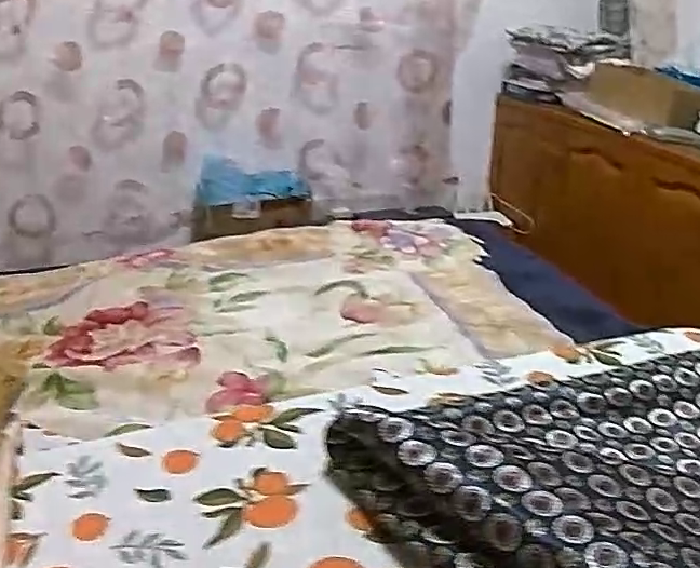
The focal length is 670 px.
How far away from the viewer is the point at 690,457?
34.0 centimetres

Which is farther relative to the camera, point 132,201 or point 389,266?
point 132,201

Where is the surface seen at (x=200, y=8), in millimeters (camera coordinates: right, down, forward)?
(-457, -821, 1838)

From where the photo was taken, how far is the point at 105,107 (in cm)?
184.8

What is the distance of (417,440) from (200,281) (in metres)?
0.976

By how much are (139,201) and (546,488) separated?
1.884m

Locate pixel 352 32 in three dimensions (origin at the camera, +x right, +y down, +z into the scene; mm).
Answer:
(-15, -785, 1998)

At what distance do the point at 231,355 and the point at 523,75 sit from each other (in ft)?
5.251

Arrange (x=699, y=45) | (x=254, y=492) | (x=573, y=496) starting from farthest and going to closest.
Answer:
(x=699, y=45)
(x=254, y=492)
(x=573, y=496)

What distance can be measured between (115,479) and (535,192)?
197.1 cm

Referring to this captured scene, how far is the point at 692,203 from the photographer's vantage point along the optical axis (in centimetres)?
148.5

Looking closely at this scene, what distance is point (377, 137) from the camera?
7.043 ft

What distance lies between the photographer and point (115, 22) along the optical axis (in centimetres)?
176.8

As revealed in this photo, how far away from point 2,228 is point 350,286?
1.247 m

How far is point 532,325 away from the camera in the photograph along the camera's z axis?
42.15 inches

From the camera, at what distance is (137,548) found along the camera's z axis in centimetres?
28.7

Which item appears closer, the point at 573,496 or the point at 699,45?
the point at 573,496

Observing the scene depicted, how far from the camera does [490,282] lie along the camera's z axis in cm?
123.8

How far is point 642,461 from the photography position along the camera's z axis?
0.339 metres

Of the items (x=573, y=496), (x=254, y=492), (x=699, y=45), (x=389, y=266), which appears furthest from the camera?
(x=699, y=45)

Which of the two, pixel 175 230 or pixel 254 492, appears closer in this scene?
pixel 254 492

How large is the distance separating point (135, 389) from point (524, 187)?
1.614 m

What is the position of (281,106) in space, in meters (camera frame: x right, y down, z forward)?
(-0.221, -0.550, 2.025)
